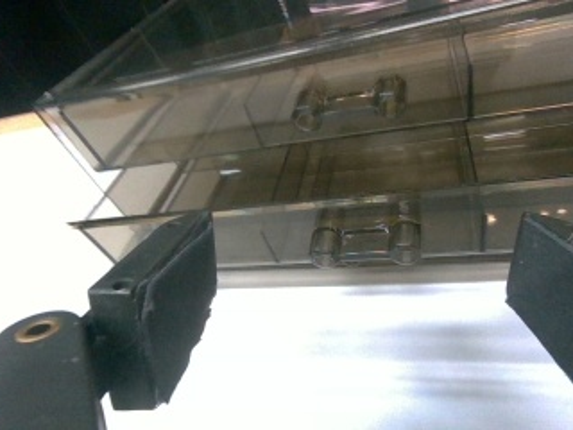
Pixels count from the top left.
A string stretched from the surface at <478, 298> to the surface at <296, 120> would measure 10.2 centimetres.
A string stretched from the surface at <267, 402> to the surface at <298, 301> would measure 4.4 centimetres.
A string stretched from the surface at <199, 226> to the surface at <113, 237> would measure 9.2 centimetres.
The distance from the camera to the surface at <478, 298> comes out to 15.1 centimetres.
The surface at <113, 237> lies at roughly 16.9 centimetres from the camera.
The surface at <298, 301> appears at a camera distance of 17.9 centimetres.
Behind the surface at <296, 120>, at a greater camera distance, sits the surface at <138, 137>, by 3.0 centimetres.
The depth of the surface at <199, 226> is 9.3 centimetres.
